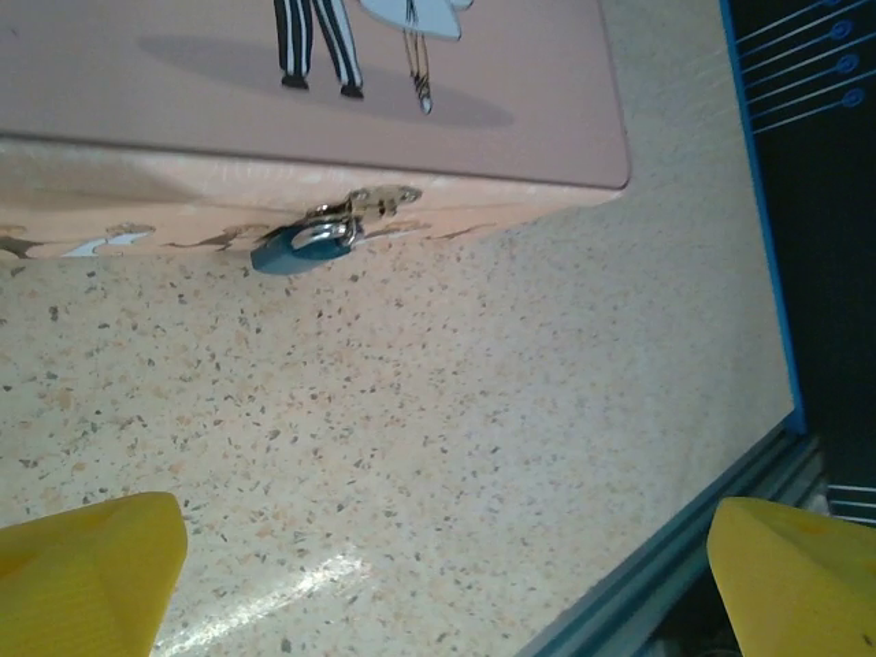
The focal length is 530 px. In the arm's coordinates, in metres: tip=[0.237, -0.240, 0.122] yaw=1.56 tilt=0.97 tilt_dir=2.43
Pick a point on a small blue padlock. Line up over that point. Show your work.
Small blue padlock: pixel (293, 249)
Where the gripper would land: (212, 482)
Error right in the image ~ 0.003 m
Error up in the image ~ 0.070 m
Image right, in the arm's axes = (cos(yaw), sin(yaw)) = (cos(1.56), sin(1.56)) = (0.011, 1.000)
Image up, in the arm's axes = (-sin(yaw), cos(yaw)) = (-1.000, 0.011)
Move = error right * image right + error up * image up = 0.003 * (0.011, 1.000) + 0.070 * (-1.000, 0.011) = (-0.070, 0.004) m
Goal = tip + move = (0.237, -0.240) + (-0.070, 0.004) = (0.167, -0.236) m
Length of the move = sqrt((-0.070)**2 + 0.004**2) = 0.070 m
Lined up to begin with (within 0.02 m)? 0.070 >= 0.02, so no
